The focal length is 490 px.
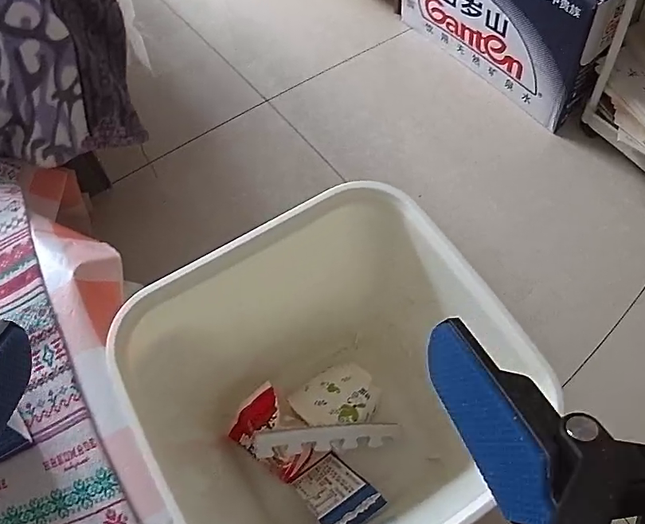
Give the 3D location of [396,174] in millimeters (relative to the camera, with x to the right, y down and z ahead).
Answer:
(102, -116, 662)

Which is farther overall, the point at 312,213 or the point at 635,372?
the point at 635,372

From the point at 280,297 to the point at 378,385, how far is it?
0.586ft

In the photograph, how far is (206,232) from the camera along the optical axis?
24.69 inches

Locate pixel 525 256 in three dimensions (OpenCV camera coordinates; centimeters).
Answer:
(26.3, 0.0, 60.0)

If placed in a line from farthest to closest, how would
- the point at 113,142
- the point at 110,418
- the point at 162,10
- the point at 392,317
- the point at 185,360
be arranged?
the point at 162,10
the point at 113,142
the point at 392,317
the point at 185,360
the point at 110,418

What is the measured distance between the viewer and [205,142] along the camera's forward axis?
0.699 m

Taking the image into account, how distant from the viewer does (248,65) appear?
782mm

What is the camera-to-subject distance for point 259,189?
0.657 m

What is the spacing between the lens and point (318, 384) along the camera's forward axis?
0.492 m

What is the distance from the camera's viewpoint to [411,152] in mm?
681

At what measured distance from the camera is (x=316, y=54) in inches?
31.02

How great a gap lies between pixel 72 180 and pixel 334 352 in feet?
1.234

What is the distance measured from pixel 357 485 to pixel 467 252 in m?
0.318

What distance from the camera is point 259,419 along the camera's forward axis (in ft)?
1.514

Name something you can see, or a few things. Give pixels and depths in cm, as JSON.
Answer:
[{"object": "white bin", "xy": [337, 467], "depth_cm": 44.0}, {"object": "smooth cream plastic bin", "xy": [154, 436], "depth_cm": 26.3}]

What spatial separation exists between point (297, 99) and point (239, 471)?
0.544m

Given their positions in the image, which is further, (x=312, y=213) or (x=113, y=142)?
(x=113, y=142)
